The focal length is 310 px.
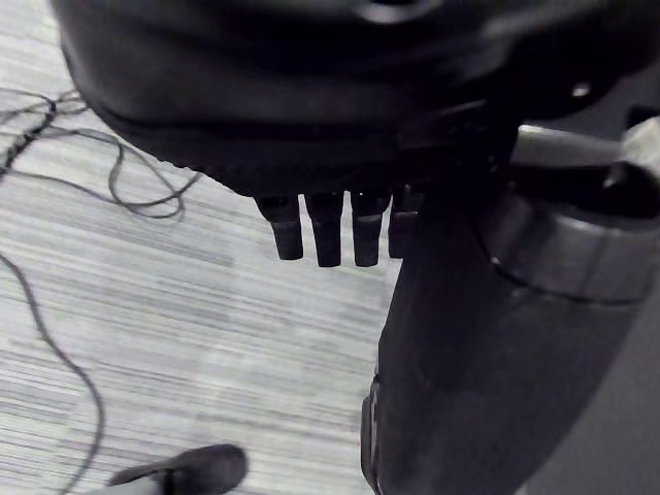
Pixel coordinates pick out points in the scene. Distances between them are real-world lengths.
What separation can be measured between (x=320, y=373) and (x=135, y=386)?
0.302 meters

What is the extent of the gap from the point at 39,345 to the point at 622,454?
0.729 metres

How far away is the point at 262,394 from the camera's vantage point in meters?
0.549

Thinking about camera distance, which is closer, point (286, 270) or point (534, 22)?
point (534, 22)

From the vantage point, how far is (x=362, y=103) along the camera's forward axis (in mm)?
47

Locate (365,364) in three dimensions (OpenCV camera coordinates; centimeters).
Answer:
(4.0, 20.9, 63.1)

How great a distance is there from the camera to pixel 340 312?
0.650m

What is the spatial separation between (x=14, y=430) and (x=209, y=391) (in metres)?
0.261

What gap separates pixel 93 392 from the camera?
474 millimetres

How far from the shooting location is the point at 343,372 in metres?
0.610

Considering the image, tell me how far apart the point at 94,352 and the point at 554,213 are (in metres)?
0.635

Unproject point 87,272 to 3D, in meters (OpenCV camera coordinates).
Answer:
(-0.433, 0.019, 0.519)

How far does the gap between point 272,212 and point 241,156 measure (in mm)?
78

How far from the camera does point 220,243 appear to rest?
611 millimetres

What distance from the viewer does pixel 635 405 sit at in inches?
10.17

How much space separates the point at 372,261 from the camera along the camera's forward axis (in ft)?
0.599

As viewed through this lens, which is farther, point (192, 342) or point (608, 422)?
point (192, 342)

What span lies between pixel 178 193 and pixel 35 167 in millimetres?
233

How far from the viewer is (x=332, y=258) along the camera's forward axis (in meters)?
0.182

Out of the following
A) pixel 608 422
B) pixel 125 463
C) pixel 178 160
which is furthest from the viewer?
pixel 125 463

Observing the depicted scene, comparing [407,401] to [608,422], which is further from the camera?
[608,422]

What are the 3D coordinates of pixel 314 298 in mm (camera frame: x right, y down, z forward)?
(-65, 77, 640)

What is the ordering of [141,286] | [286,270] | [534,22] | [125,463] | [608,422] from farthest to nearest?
[286,270] → [141,286] → [125,463] → [608,422] → [534,22]
